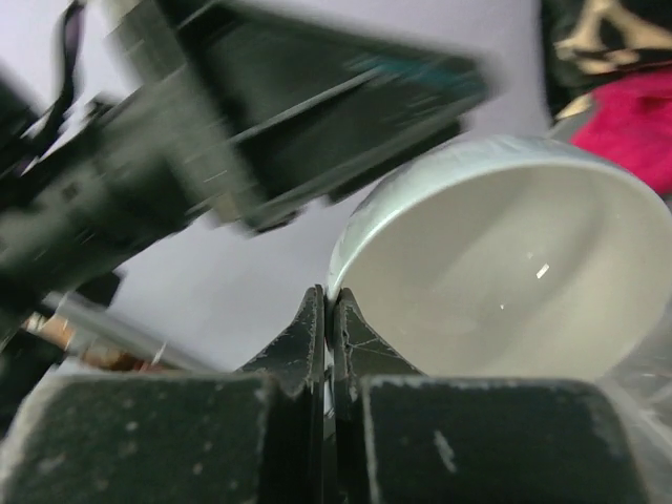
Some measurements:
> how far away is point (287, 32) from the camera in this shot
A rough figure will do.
Around 12 centimetres
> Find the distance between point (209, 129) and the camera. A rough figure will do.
Around 12 centimetres
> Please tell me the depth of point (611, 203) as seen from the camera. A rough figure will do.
Around 13 centimetres
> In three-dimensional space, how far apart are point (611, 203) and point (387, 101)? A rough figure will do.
Around 8 centimetres
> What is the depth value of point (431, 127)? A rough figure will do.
Around 12 centimetres
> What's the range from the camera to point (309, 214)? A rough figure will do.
Around 63 centimetres
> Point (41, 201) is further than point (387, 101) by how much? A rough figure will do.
Around 3 centimetres
